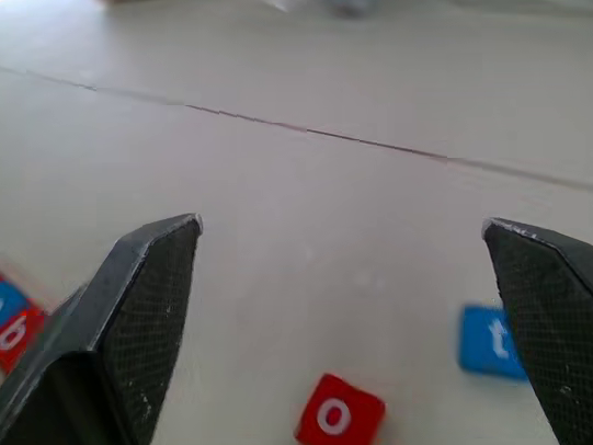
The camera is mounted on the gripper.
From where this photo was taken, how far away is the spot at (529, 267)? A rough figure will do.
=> Approx. 0.08 m.
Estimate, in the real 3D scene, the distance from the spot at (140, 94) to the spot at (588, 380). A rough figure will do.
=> Approx. 0.40 m.
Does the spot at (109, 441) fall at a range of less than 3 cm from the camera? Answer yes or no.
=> No.
